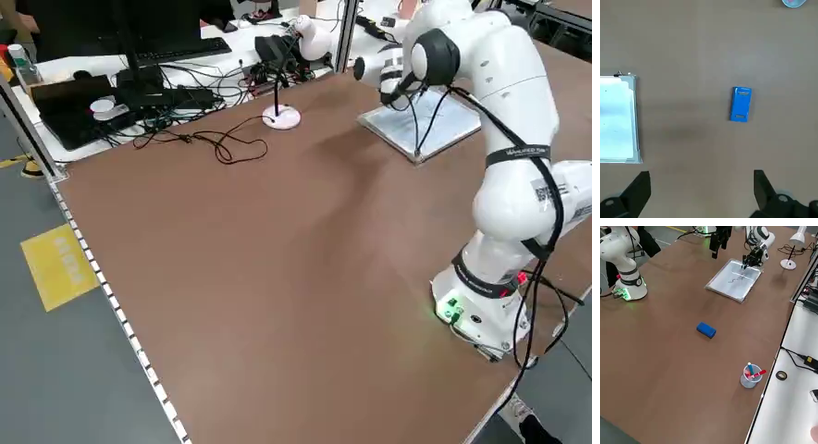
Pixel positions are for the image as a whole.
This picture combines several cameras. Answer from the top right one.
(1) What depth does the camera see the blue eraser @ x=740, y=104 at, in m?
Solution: ~0.544m
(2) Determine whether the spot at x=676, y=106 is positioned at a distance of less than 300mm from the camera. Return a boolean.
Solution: false
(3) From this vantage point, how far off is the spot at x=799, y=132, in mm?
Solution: ~588mm
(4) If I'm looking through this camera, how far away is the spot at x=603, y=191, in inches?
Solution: ~25.2in
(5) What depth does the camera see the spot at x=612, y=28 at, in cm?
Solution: ~55.2cm
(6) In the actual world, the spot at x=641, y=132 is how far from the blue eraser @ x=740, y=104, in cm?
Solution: ~34.6cm
